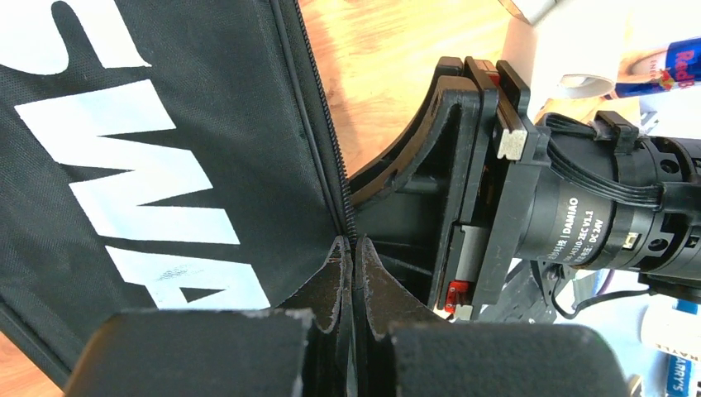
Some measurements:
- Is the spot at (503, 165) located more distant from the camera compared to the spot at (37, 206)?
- Nope
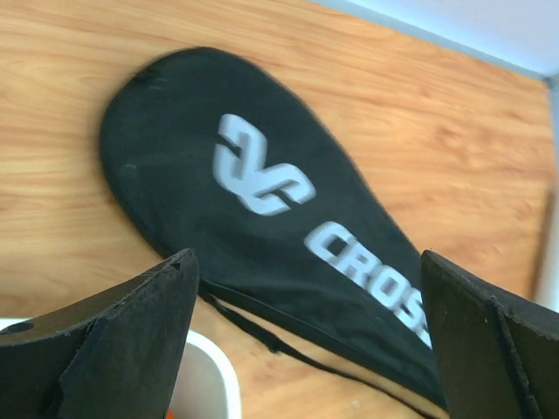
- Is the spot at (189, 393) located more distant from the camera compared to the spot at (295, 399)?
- Nope
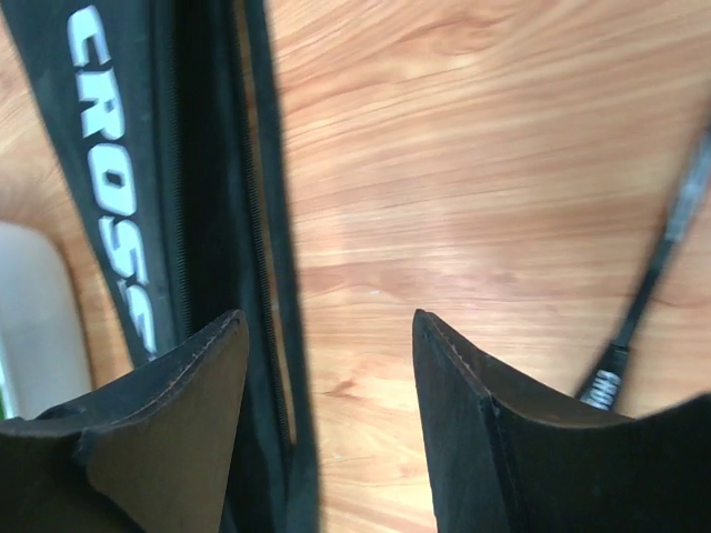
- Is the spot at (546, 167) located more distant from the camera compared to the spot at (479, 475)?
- Yep
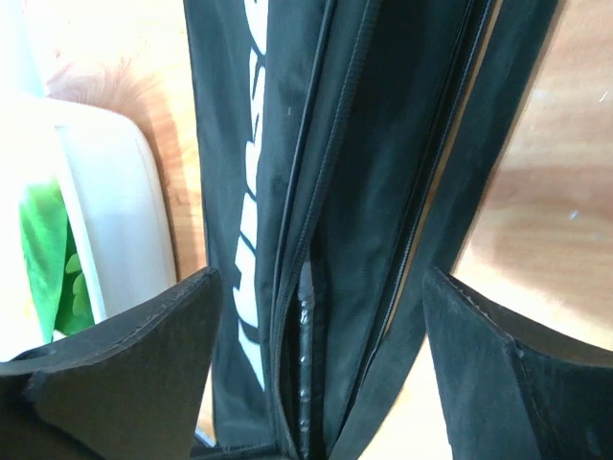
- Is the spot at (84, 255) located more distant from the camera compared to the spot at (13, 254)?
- Nope
